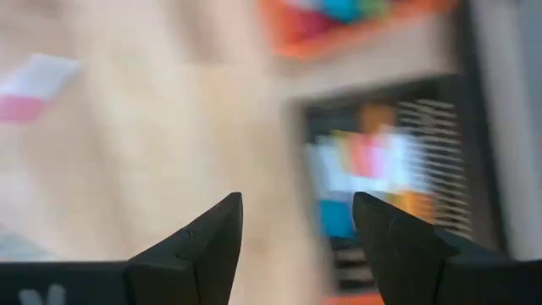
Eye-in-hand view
Distance and direction, both horizontal and vertical, from the gripper's aim to the pink-and-white marker? (Unit: cm) Answer: Left 23.2 cm, up 2.6 cm
Robot, how far forward along the gripper's axis is the pink-and-white marker from your fingertips? (Unit: cm) Answer: 16.1 cm
